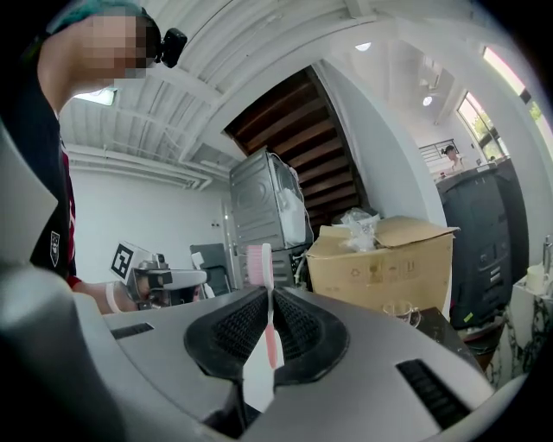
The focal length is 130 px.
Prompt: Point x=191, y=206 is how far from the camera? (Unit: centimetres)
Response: Estimated at 215.4 cm.

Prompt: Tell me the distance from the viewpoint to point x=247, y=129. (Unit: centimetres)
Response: The camera is 147.4 cm from point x=247, y=129.

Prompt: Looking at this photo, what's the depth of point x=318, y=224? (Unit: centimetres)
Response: Around 245.1 cm.

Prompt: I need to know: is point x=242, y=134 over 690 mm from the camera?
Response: Yes.

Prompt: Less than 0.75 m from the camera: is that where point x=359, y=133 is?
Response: No.

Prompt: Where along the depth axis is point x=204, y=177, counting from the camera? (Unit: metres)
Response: Estimated at 2.073 m.

